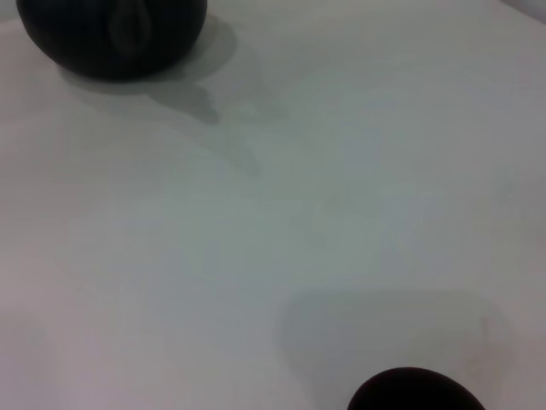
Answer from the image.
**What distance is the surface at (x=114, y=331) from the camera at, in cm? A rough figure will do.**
24 cm

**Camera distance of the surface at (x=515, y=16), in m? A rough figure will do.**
0.43 m

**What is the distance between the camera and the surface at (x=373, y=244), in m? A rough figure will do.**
0.27 m

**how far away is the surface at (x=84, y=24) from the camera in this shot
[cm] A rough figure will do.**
33 cm

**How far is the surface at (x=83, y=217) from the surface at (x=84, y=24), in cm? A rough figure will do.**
13 cm

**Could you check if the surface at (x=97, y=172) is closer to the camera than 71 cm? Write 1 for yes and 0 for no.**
1

